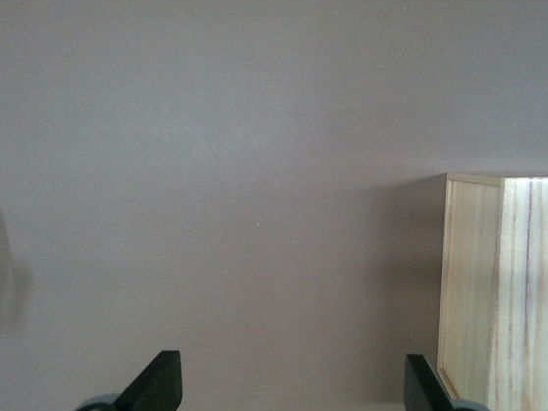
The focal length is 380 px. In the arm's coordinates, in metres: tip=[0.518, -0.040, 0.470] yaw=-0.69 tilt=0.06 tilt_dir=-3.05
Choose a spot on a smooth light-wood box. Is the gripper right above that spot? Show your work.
Smooth light-wood box: at (533, 331)
Spot straight below the gripper: (324, 232)
Error right in the picture ≈ 0.242 m
Error up in the picture ≈ -0.091 m
Picture right, in the arm's axes = (cos(yaw), sin(yaw)) = (cos(-0.69), sin(-0.69)) = (0.771, -0.637)
Picture up, in the arm's axes = (-sin(yaw), cos(yaw)) = (0.637, 0.771)
Move = error right × picture right + error up × picture up = 0.242 × (0.771, -0.637) + (-0.091) × (0.637, 0.771) = (0.129, -0.224) m
Target = tip + move = (0.518, -0.040) + (0.129, -0.224) = (0.647, -0.264) m
Length of the move = √(0.129² + (-0.224)²) = 0.258 m
Lined up (within 0.02 m)? 0.258 ≥ 0.02, so no
